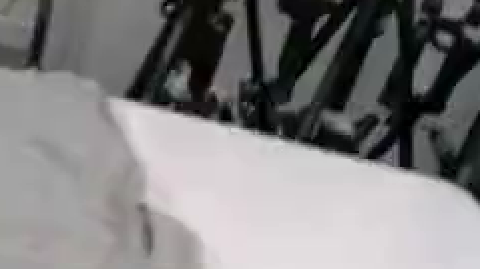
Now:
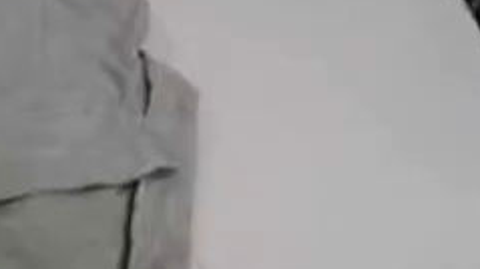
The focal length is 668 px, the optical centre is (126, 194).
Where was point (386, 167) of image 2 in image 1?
out of view
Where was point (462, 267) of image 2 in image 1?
out of view
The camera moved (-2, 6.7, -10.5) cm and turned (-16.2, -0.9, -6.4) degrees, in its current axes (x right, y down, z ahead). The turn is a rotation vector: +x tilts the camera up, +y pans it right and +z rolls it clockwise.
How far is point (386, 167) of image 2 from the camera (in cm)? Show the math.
In image 1: out of view, so can't triangulate
Estimated depth ≈ 43.6 cm
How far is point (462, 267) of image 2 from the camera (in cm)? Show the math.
In image 1: out of view, so can't triangulate
Estimated depth ≈ 38.8 cm
